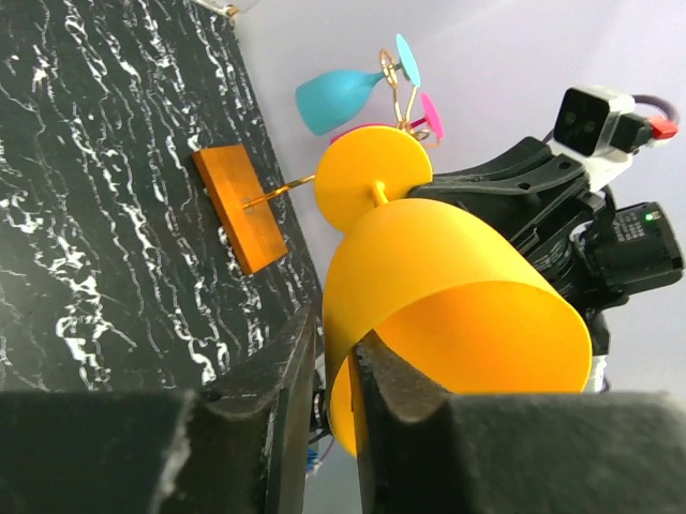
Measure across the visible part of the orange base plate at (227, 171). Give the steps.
Actual size ≈ 21.0 cm
Edges: (216, 147), (267, 264)
Size in pixels = sqrt((267 - 216)^2 + (264 - 147)^2) = 128 px
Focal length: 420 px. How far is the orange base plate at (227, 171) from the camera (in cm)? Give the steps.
Distance from the camera = focal length * actual size / size in pixels = 420 * 21.0 / 128 = 68.9 cm
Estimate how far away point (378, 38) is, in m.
0.795
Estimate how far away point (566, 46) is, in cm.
66.6
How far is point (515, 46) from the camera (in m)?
0.697
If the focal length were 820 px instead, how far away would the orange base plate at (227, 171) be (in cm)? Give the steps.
Distance from the camera = focal length * actual size / size in pixels = 820 * 21.0 / 128 = 134.5 cm
